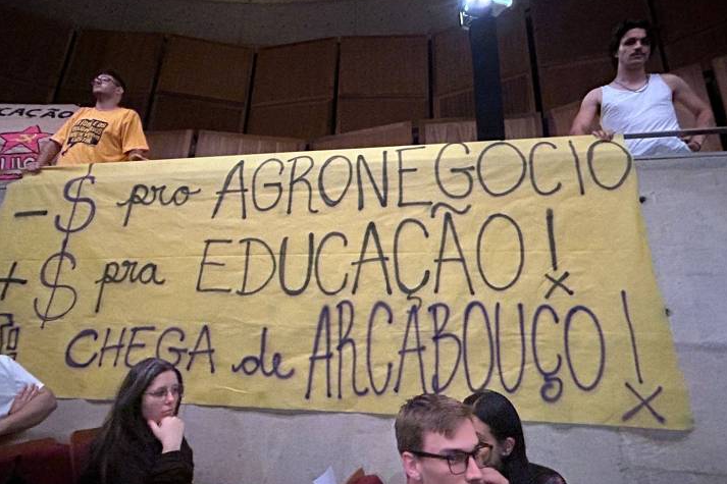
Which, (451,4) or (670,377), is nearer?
(670,377)

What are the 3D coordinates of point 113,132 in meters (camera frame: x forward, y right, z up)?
(3.27, -1.58, 0.69)

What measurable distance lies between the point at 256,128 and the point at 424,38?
2.43 metres

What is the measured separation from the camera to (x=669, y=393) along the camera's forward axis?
2056 millimetres

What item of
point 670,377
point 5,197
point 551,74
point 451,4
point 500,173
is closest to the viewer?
point 670,377

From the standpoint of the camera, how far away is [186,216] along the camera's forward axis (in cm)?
277

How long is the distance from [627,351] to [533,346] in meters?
0.37

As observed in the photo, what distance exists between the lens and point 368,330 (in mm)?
2368

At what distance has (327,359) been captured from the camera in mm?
2351

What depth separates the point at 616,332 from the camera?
7.10 feet

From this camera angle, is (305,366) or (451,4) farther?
(451,4)

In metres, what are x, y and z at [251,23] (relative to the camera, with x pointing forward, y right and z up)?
(7.48, -1.61, 3.14)

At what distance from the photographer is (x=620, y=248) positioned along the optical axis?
2292mm

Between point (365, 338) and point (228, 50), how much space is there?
570cm

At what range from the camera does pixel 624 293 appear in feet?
7.29

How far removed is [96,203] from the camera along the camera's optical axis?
2.90 metres

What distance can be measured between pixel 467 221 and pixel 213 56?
217 inches

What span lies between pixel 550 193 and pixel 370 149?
0.95 meters

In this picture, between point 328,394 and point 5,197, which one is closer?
point 328,394

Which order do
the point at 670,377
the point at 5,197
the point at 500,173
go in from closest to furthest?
the point at 670,377, the point at 500,173, the point at 5,197

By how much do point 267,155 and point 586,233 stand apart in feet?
5.57

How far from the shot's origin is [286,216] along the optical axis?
8.81 ft

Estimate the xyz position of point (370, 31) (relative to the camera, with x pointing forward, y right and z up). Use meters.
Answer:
(7.29, 0.10, 2.95)
